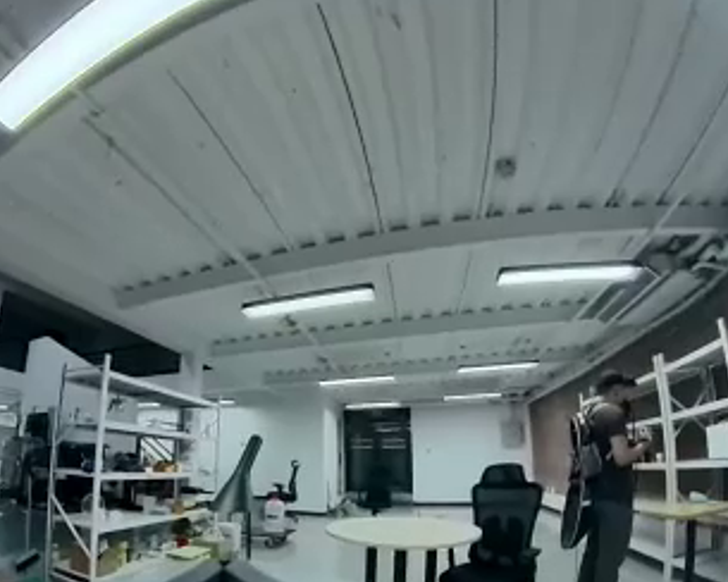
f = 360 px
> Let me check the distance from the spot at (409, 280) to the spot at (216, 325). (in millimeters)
2273 millimeters
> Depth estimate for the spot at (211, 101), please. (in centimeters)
166.2 centimeters
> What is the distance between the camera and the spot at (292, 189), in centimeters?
235.2 centimeters
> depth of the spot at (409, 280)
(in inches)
143.0 inches
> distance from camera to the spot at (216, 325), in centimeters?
410.7 centimeters
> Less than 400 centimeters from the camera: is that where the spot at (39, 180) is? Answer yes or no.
yes
